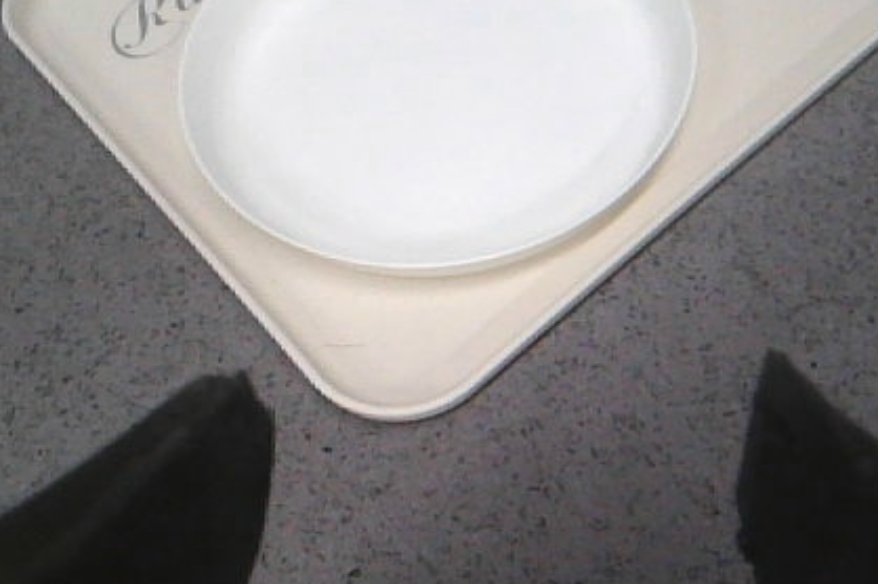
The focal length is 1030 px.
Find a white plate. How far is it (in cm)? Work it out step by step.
Location: (442, 72)
Edges: (181, 74), (694, 74)
Span in pixels = 694 − 181 = 513 px
True span ≈ 18.1 cm
Depth = focal length × true span ÷ span in pixels = 1030 × 18.1 ÷ 513 = 36.3 cm
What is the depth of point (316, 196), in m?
0.353
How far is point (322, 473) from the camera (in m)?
0.304
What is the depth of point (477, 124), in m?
0.367
